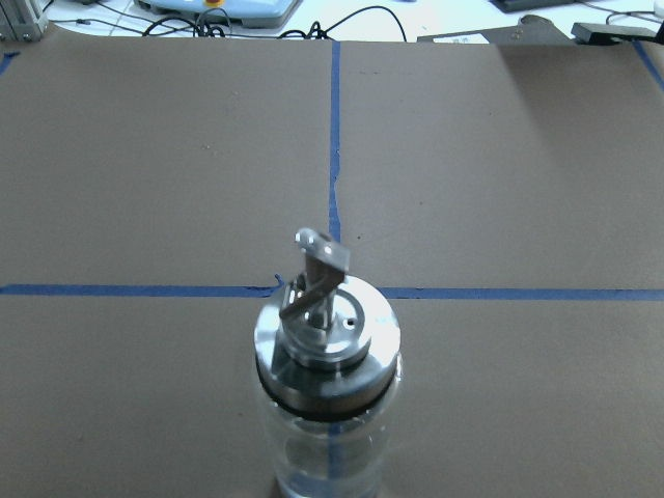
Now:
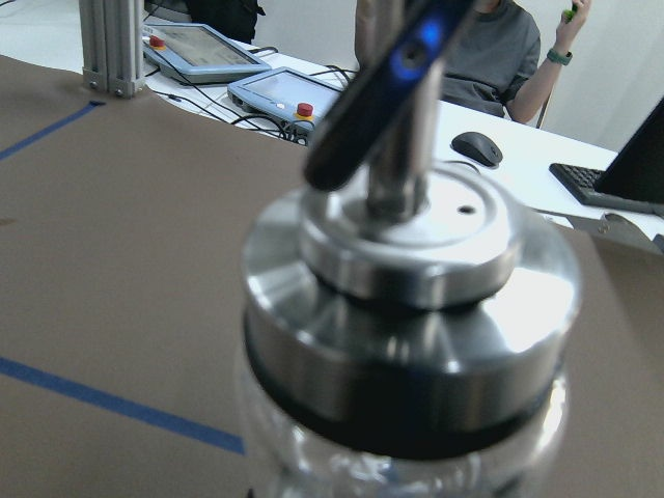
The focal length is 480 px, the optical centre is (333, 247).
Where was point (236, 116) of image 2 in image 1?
[148, 23]
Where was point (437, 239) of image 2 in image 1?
moved
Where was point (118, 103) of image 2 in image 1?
[31, 48]
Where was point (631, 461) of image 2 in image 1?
[529, 222]
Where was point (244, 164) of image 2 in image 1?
[167, 72]
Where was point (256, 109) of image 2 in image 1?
[165, 9]
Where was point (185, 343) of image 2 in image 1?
[166, 236]
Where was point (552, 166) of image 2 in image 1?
out of view
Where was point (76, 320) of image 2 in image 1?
[75, 242]
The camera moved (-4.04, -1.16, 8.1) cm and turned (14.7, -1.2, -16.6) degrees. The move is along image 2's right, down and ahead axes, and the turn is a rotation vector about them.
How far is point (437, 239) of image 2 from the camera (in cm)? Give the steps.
In image 1: it moved, so can't triangulate
Depth: about 13.3 cm
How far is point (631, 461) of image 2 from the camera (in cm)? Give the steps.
In image 1: (529, 222)
Lens distortion: small
Corrected for the turn = (529, 222) rotated by (-14.7, 1.2, 16.6) degrees = (529, 407)
Parallax in x = 529 - 631 = -102 px
Pixels from centre = 529 - 333 = 196 px
Depth = (focal length * move right - pixels from centre * move ahead) / parallax = (480 * (-4.04) - 196 * 8.1) / (-102) = (-1939.2 - 1587.6) / (-102) = -3526.8 / (-102) = 34.6 cm
